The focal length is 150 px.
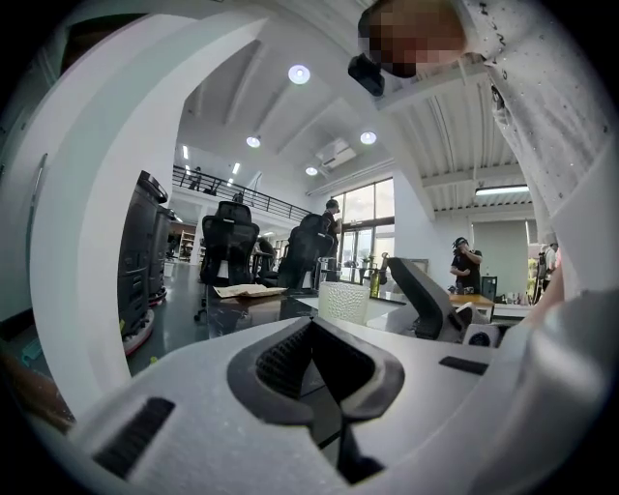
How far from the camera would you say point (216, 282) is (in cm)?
109.8

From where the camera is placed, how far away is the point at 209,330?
190 millimetres

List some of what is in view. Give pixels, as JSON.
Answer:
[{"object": "cup", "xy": [344, 302]}]

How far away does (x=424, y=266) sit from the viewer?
2.81 meters
